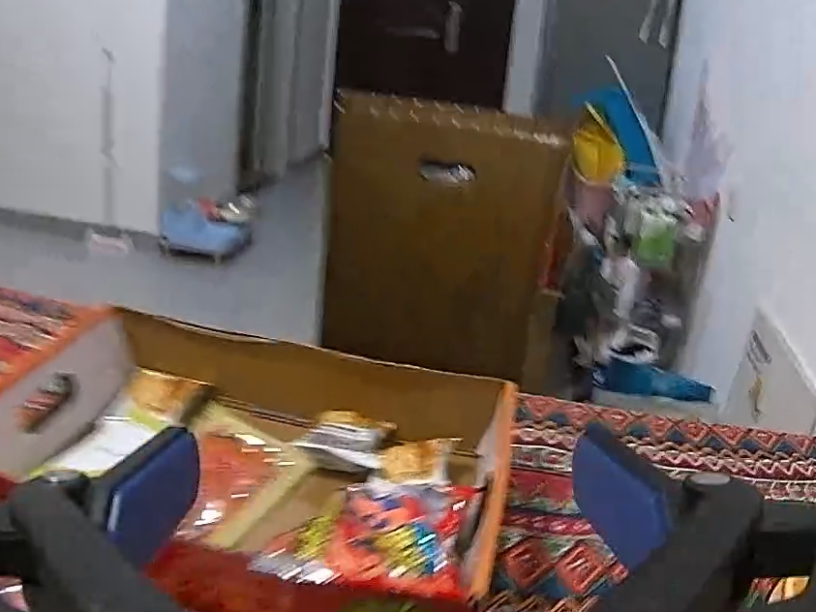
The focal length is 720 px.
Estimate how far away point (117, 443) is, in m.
0.458
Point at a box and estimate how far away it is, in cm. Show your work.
Pixel: (447, 202)
Opposite edges: (329, 219), (545, 252)
Span in the image = sqrt((545 - 329)^2 + (252 - 219)^2) = 219 px
Real span: about 36.3 cm
Distance = focal length * real span / span in the image = 720 * 36.3 / 219 = 119.3 cm
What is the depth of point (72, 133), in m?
2.822
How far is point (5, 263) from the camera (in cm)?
263.4
